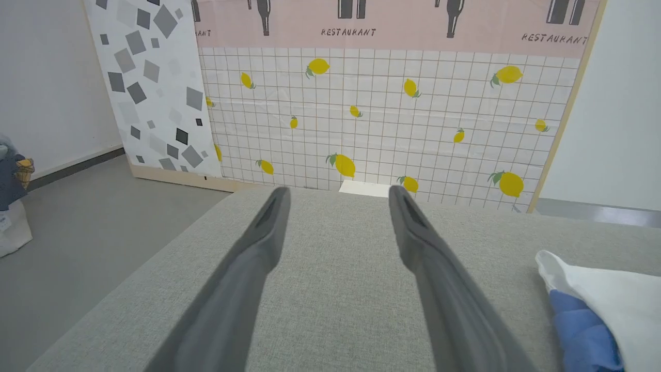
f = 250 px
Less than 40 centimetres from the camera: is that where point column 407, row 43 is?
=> Nope.
